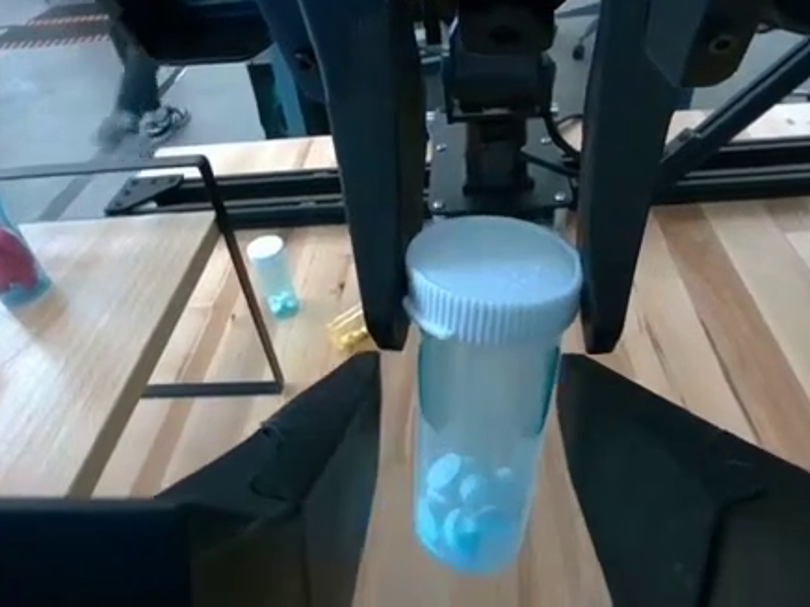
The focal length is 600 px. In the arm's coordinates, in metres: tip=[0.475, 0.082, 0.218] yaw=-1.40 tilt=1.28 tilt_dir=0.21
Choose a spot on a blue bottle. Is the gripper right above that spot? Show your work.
Blue bottle: at (476, 424)
Where the gripper would land: (481, 382)
Gap right in the picture: about -0.001 m
Gap up in the picture: about -0.006 m
Picture right, in the arm's axes = (cos(yaw), sin(yaw)) = (cos(-1.40), sin(-1.40)) = (0.170, -0.985)
Picture up, in the arm's axes = (-sin(yaw), cos(yaw)) = (0.985, 0.170)
Move = gap right * picture right + gap up * picture up = -0.001 * (0.170, -0.985) + (-0.006) * (0.985, 0.170) = (-0.006, 0.000) m
Target = tip + move = (0.475, 0.082) + (-0.006, 0.000) = (0.469, 0.082) m
Length of the move = sqrt((-0.006)^2 + 0.000^2) = 0.006 m
Lined up (within 0.02 m)? 0.006 < 0.02, so yes
